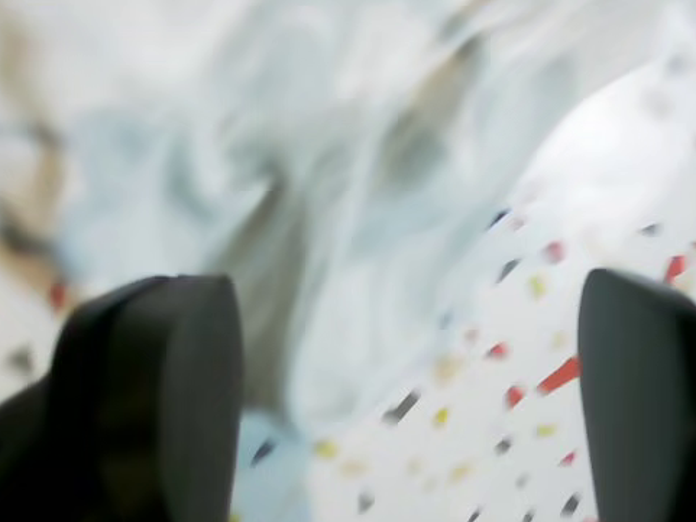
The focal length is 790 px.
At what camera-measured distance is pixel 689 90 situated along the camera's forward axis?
0.875 ft

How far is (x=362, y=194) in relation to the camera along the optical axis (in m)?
0.241

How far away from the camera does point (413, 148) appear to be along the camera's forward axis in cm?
24.3

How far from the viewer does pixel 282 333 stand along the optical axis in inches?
9.51

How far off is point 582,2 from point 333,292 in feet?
0.388

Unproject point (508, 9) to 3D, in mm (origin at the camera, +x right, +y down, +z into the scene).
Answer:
(49, -75, 244)

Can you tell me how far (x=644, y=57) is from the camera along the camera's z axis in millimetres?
259

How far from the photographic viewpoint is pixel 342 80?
9.20 inches

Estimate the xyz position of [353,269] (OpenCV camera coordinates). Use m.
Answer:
(0.002, 0.003, 0.244)

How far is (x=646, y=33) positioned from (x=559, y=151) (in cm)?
4.7

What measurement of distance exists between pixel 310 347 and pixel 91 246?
0.227 ft

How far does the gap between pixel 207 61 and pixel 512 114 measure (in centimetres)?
9.3

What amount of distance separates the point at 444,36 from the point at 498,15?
18mm

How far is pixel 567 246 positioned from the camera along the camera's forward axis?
10.41 inches

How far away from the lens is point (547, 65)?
25.0 centimetres

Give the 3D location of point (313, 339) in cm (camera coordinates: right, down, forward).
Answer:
(-1.0, 2.4, 24.5)

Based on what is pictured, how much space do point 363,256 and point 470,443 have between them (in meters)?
0.079

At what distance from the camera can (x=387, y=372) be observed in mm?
254
